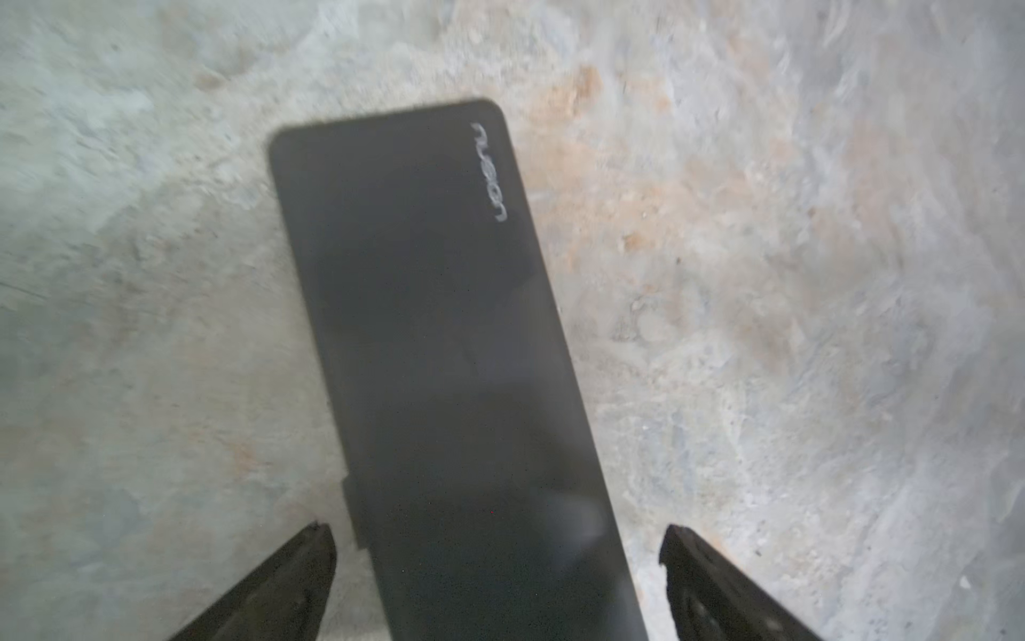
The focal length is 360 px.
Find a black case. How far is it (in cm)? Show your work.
Pixel: (478, 497)
Opposite edges: (336, 420), (569, 356)
Apparent size = √((569 - 336)² + (420 - 356)²) = 242 px
Real size ≈ 7.7 cm
Depth = focal length × real size / apparent size = 360 × 7.7 / 242 = 11.5 cm
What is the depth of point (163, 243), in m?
0.104
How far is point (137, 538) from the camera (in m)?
0.097
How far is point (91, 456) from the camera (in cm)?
9.6
